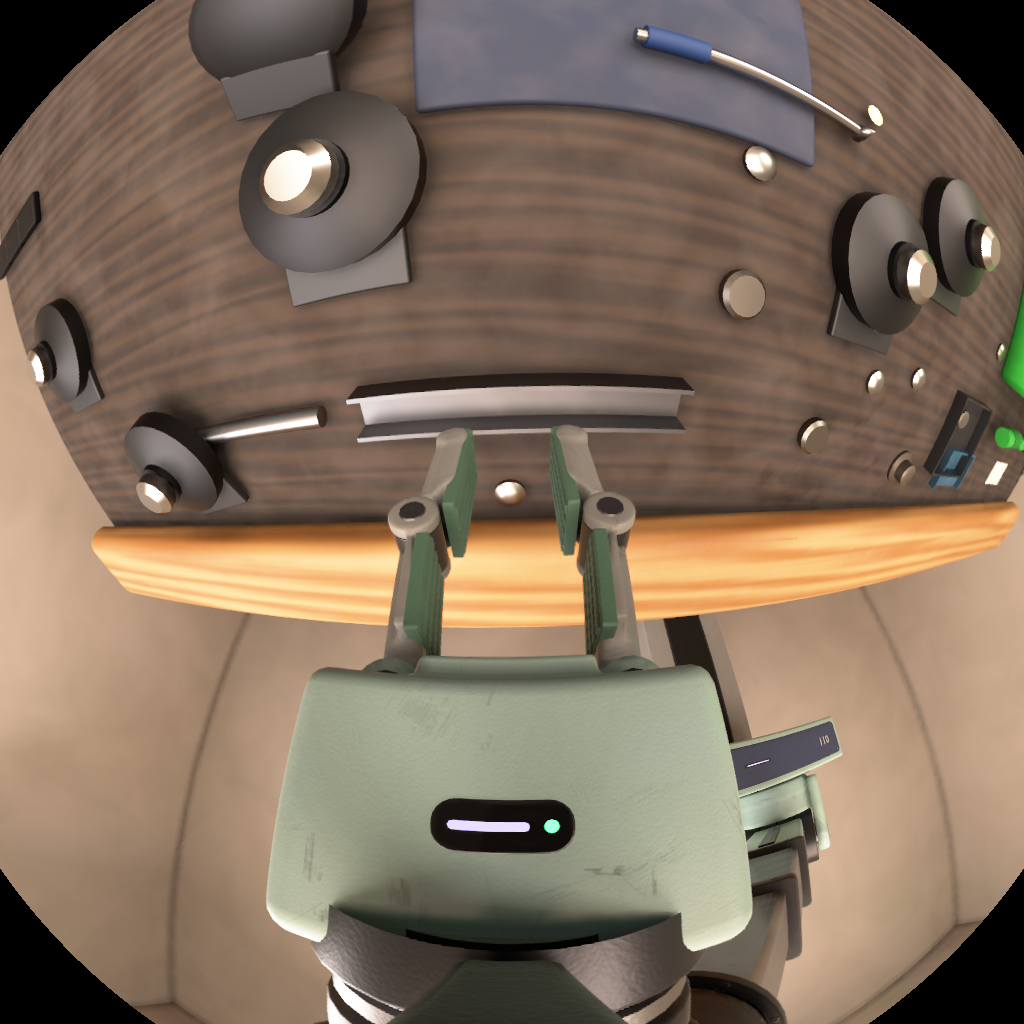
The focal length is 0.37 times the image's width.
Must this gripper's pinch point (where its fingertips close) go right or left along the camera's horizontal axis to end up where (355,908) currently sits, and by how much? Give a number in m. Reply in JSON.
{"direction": "left", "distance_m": 0.021}

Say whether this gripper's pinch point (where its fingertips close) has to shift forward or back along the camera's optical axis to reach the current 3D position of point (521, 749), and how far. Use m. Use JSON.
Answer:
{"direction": "back", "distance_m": 0.090}

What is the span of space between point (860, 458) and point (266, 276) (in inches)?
20.61

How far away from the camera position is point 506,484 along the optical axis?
0.924 feet

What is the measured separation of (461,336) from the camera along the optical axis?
21.1 centimetres

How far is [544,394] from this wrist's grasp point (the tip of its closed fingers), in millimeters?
119

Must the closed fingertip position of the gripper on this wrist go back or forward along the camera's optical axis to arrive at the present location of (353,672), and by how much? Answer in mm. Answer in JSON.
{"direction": "back", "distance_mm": 80}

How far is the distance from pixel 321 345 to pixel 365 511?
14.7 cm

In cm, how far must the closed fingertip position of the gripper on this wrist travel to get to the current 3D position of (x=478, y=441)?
13.5

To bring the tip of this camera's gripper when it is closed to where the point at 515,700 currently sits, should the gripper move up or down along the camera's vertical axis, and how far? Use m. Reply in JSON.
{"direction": "down", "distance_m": 0.042}

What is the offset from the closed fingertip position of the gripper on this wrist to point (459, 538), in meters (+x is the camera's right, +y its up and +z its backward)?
(-0.017, -0.022, 0.019)

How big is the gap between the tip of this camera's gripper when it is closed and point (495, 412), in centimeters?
12.1

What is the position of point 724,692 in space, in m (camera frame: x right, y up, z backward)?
(0.520, -0.442, -0.745)

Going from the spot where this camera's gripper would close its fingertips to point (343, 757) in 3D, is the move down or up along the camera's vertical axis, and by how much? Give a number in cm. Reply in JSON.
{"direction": "down", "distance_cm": 5.0}

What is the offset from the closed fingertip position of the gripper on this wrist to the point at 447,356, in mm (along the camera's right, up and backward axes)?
(-41, 84, -84)

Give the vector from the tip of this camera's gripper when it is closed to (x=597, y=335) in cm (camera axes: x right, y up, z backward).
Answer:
(5.2, 9.5, -7.4)

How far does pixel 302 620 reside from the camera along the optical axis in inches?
63.47

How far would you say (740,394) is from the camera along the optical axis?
231 millimetres

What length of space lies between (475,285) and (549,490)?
162mm

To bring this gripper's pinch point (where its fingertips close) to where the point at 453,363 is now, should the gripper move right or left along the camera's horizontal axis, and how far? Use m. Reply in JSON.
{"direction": "left", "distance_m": 0.037}
